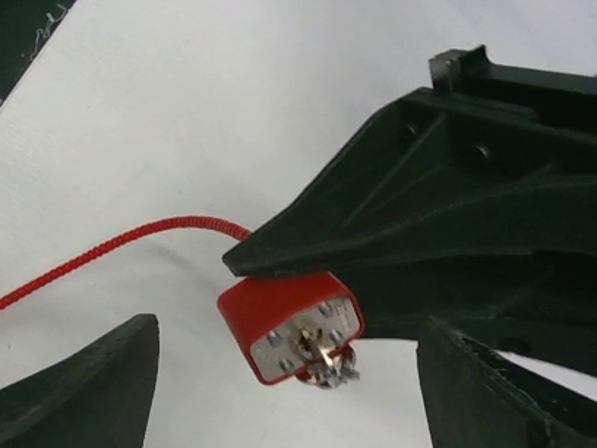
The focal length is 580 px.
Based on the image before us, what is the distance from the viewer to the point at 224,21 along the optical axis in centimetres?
39.9

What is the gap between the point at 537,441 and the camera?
0.077 meters

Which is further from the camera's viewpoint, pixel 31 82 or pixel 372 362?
pixel 372 362

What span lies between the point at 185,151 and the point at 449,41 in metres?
0.298

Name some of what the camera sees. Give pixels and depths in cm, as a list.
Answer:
- matte white table (255,34): 41.3 cm
- tiny silver stub (332,369): 14.9 cm

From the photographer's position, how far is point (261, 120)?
40.6cm

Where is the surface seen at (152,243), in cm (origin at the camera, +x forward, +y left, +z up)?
(34.8, 8.9, -1.2)

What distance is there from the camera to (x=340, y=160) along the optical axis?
181 mm

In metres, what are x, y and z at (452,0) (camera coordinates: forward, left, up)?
(0.550, -0.144, 0.208)

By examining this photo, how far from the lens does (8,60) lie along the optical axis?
0.326 m

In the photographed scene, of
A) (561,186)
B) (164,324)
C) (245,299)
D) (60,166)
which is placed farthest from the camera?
(164,324)

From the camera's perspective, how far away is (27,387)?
94mm

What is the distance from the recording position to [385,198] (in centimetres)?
16.7

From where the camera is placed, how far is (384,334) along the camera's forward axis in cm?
17.2

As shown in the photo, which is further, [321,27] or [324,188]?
[321,27]

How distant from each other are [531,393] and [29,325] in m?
0.280

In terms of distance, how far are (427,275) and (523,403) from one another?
91mm
